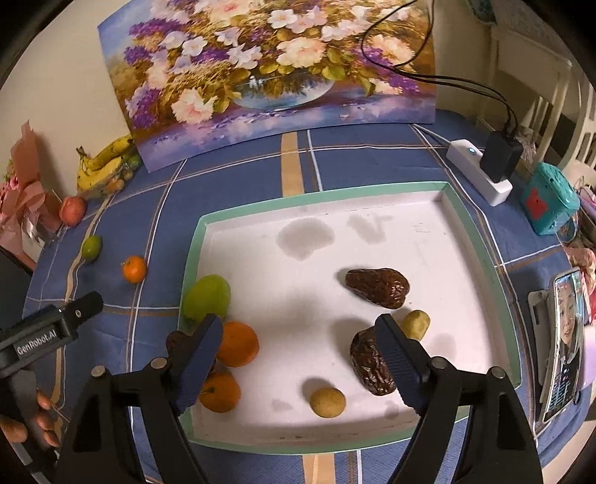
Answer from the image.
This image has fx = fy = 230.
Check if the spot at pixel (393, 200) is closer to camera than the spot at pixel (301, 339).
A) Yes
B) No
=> B
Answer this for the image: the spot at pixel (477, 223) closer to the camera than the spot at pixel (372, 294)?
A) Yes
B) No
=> B
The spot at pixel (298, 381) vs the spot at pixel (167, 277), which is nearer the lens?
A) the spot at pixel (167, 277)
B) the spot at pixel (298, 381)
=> B
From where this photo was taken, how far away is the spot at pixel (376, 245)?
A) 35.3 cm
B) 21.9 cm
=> B
